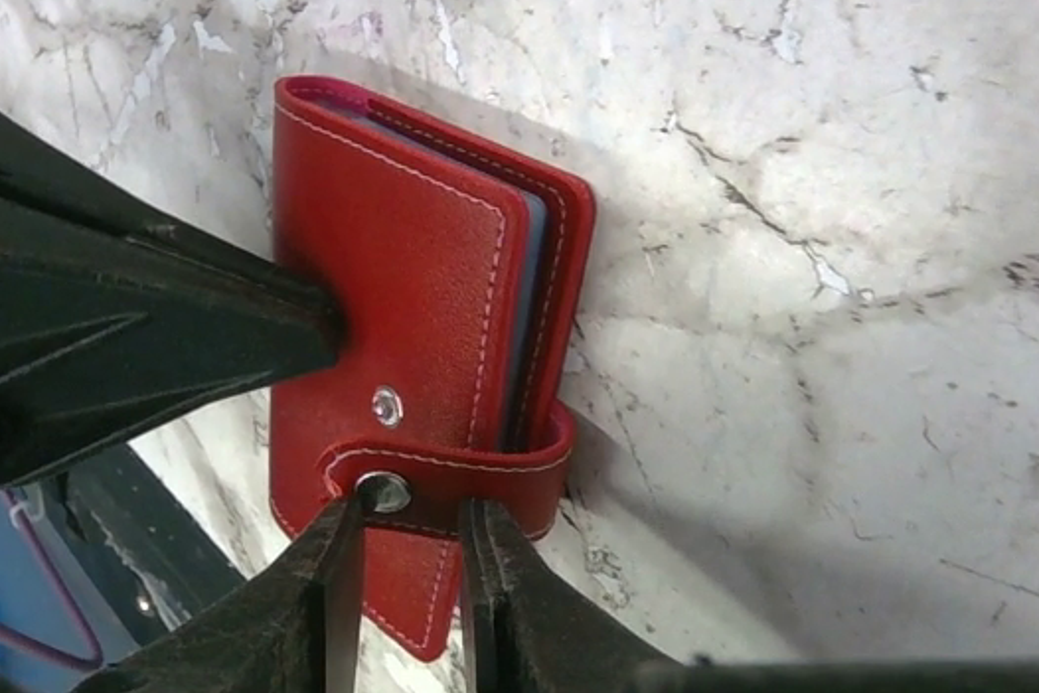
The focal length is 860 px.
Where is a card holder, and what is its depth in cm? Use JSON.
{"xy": [401, 214], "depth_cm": 15.1}
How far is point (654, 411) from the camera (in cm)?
14.4
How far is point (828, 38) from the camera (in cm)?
10.6
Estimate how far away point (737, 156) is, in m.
0.120
